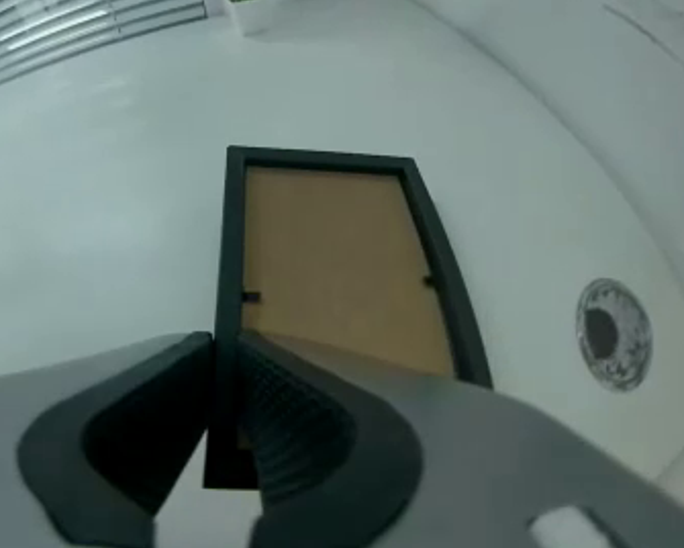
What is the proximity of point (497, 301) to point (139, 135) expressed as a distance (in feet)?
1.033

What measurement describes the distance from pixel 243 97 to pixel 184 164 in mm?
100

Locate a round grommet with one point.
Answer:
(611, 328)

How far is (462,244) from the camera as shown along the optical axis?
0.220 m

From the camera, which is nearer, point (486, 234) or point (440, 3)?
point (486, 234)

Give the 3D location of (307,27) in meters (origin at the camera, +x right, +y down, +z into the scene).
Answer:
(-0.022, -0.311, 0.320)

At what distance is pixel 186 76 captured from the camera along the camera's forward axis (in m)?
0.263

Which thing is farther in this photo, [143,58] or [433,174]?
[143,58]

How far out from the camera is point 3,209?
17.0cm

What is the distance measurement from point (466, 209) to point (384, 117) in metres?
0.106

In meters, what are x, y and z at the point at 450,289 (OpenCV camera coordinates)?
(0.051, 0.008, 0.157)

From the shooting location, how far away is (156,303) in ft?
0.567

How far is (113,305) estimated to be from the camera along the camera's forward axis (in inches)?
6.54

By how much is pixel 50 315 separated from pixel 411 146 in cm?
30.4

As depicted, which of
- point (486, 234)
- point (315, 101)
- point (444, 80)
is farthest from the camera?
point (444, 80)

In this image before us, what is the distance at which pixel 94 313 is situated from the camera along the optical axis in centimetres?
16.2

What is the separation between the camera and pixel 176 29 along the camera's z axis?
0.313 meters

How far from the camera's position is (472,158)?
0.253 metres
